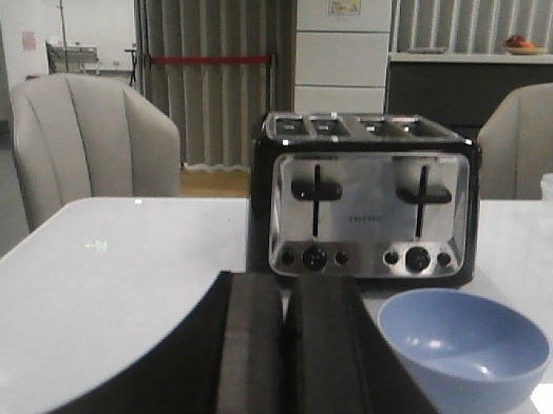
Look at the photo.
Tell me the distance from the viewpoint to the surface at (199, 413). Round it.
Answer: 7 cm.
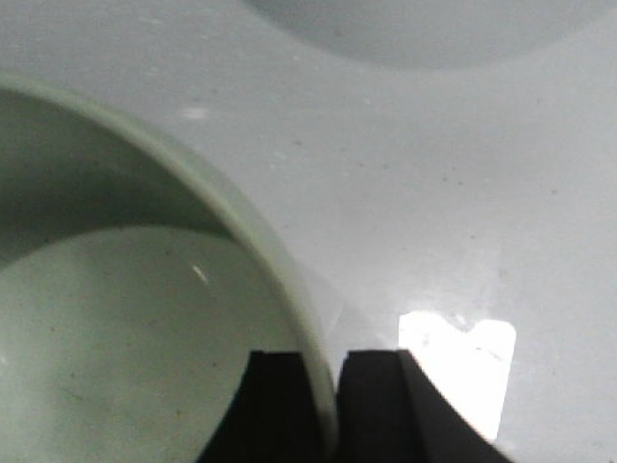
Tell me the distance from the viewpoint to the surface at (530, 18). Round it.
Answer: 17 cm.
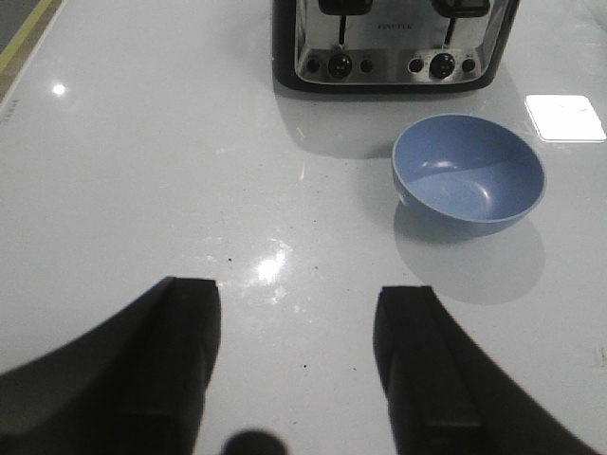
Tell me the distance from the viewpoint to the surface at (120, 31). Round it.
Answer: 65 cm.
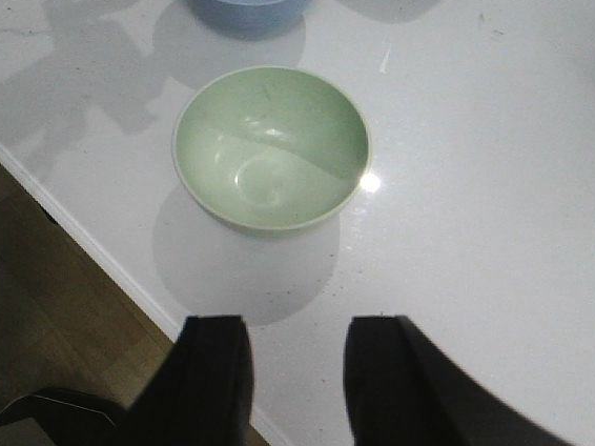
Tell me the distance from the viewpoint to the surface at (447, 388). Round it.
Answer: 9 cm.
